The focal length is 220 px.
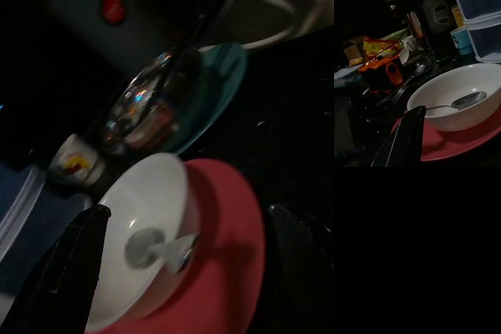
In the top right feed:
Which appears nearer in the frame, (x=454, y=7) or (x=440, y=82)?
(x=440, y=82)

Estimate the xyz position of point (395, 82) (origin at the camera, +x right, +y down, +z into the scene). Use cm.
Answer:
(-6.1, -0.3, 63.7)

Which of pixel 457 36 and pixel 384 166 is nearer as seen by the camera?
pixel 384 166

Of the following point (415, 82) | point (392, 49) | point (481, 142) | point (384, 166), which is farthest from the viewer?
point (392, 49)

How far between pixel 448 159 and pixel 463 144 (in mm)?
26

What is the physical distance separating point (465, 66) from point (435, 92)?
68mm

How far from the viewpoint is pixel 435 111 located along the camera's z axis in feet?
1.144

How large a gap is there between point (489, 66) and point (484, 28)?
194mm

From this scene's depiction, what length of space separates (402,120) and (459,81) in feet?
0.921

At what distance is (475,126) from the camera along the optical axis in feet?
0.930

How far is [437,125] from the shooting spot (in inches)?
10.80

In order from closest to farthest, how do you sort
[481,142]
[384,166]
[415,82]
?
[384,166] < [481,142] < [415,82]

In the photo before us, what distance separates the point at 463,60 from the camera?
59.6 centimetres

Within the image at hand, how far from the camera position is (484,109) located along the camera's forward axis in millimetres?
249

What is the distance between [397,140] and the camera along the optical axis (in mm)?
80

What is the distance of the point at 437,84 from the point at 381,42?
0.565 metres

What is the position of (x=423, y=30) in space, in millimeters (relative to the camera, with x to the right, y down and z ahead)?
(20, -177, 710)

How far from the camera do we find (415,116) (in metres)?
0.095

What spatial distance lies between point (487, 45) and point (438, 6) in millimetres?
257

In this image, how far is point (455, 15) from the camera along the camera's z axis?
2.264 feet

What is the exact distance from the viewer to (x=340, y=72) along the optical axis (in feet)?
3.579

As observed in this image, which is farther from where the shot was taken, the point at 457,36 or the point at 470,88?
the point at 457,36

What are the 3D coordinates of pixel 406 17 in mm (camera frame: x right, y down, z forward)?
(-34, -209, 682)
